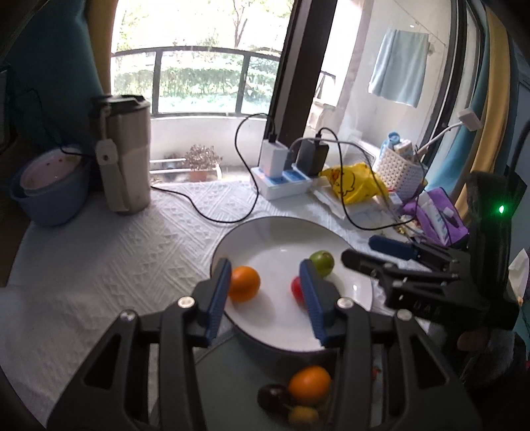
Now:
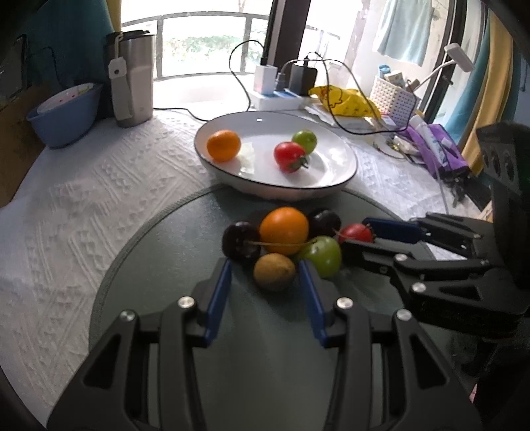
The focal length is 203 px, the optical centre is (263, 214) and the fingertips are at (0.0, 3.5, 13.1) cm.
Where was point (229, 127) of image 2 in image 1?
[242, 243]
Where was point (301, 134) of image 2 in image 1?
[319, 259]
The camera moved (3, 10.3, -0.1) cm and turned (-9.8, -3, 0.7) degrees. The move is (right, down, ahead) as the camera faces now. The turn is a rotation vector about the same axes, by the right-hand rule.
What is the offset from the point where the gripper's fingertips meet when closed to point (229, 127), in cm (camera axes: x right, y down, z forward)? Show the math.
Same point in image 1: (242, 243)
Lens distortion: too large to triangulate
Estimated depth ≈ 23.7 cm
Right of the camera ≈ -4.3 cm
Down from the camera ≈ -10.9 cm
From the fingertips = (right, down, depth) − fingertips = (-4.3, -10.9, 23.7) − (0.0, 3.5, 13.1) = (-4.3, -14.4, 10.6) cm
If I closed now, would that point be between the fingertips? no
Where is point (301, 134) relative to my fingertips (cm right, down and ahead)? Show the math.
Same point in image 1: (319, 259)
Lens distortion: too large to triangulate
Estimated depth ≈ 21.5 cm
Right of the camera ≈ 4.3 cm
Down from the camera ≈ -9.0 cm
From the fingertips = (right, down, depth) − fingertips = (4.3, -9.0, 21.5) − (0.0, 3.5, 13.1) = (4.3, -12.5, 8.4) cm
If I closed now, would that point be between the fingertips? no
